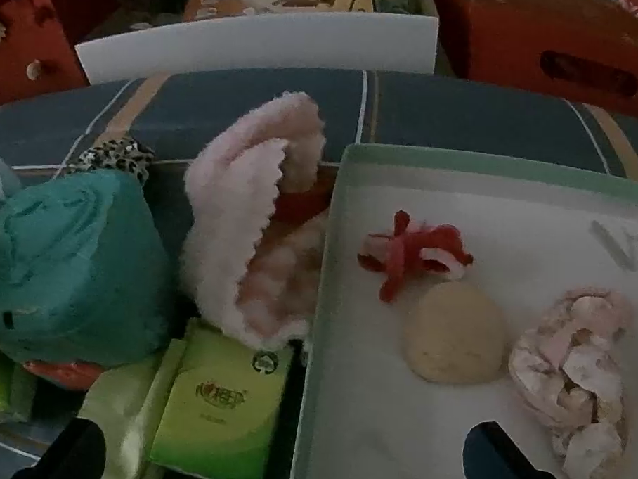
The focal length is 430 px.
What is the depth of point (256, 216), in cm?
19.3
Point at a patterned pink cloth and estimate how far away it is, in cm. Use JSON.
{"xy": [578, 375], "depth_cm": 15.1}
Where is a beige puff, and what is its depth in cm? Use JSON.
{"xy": [454, 333], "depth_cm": 18.2}
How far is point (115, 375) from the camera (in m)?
0.180
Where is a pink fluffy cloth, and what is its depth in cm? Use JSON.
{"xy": [244, 221], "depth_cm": 19.1}
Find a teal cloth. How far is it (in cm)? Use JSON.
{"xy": [69, 263], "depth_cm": 14.6}
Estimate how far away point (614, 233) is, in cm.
22.0
